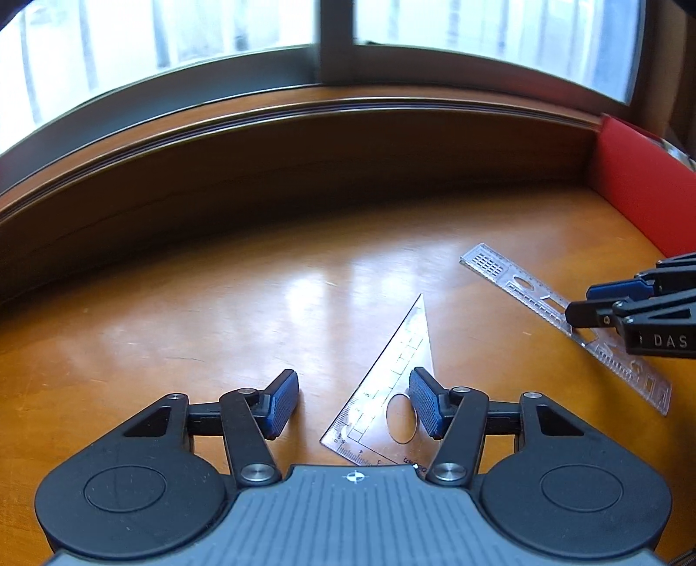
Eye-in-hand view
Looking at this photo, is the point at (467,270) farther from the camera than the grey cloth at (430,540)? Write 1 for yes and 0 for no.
not in this picture
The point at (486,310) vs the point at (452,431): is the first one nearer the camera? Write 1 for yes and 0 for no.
0
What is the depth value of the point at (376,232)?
26.2 cm
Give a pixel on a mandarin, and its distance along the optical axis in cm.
can't see any mandarin
